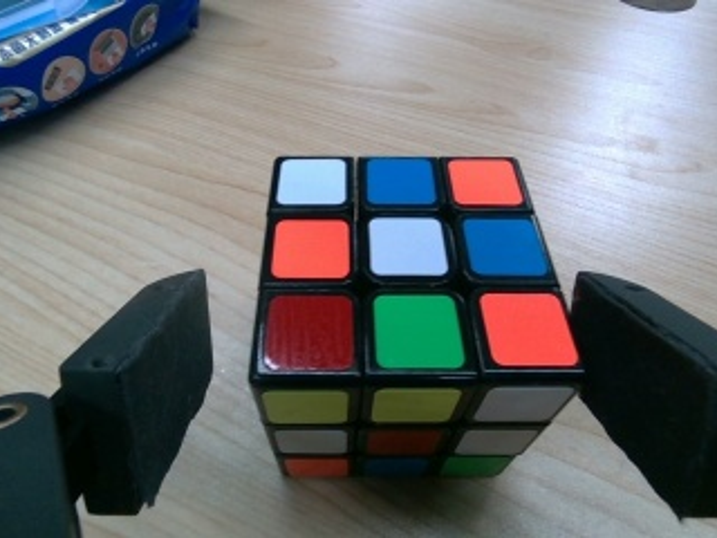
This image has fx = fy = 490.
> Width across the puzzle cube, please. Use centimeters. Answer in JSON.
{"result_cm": 4.7}
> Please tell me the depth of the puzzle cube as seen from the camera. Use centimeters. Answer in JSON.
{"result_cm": 7.5}
